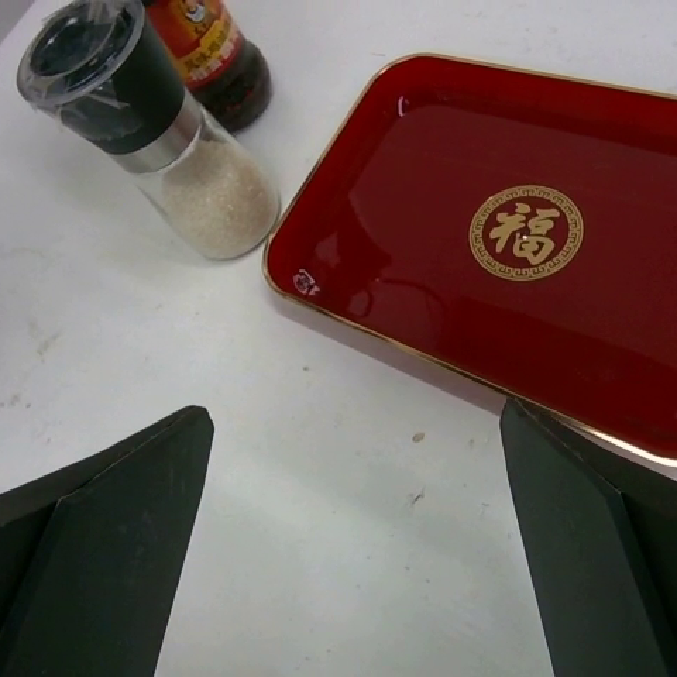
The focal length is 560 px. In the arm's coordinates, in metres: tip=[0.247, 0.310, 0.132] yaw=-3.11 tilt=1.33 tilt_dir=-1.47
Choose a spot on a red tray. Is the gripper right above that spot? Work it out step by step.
Red tray: pixel (591, 247)
Going straight down, the gripper lands at: (439, 490)
Error right in the image: about 0.082 m
Error up in the image: about 0.108 m
Image right, in the arm's axes = (cos(yaw), sin(yaw)) = (cos(-3.11), sin(-3.11)) = (-1.000, -0.032)
Image up, in the arm's axes = (-sin(yaw), cos(yaw)) = (0.032, -1.000)
Move = error right * image right + error up * image up = 0.082 * (-1.000, -0.032) + 0.108 * (0.032, -1.000) = (-0.079, -0.111) m
Target = tip + move = (0.247, 0.310) + (-0.079, -0.111) = (0.168, 0.199) m
Distance to move = sqrt((-0.079)^2 + (-0.111)^2) = 0.136 m
Lined up (within 0.02 m)? 0.136 >= 0.02, so no
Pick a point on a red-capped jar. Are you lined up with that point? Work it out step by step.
Red-capped jar: pixel (224, 71)
Going straight down, the gripper lands at: (439, 490)
Error right in the image: about -0.102 m
Error up in the image: about 0.244 m
Image right, in the arm's axes = (cos(yaw), sin(yaw)) = (cos(-3.11), sin(-3.11)) = (-1.000, -0.032)
Image up, in the arm's axes = (-sin(yaw), cos(yaw)) = (0.032, -1.000)
Move = error right * image right + error up * image up = -0.102 * (-1.000, -0.032) + 0.244 * (0.032, -1.000) = (0.110, -0.241) m
Target = tip + move = (0.247, 0.310) + (0.110, -0.241) = (0.357, 0.069) m
Distance to move = sqrt(0.110^2 + (-0.241)^2) = 0.265 m
Lined up (within 0.02 m)? 0.265 >= 0.02, so no
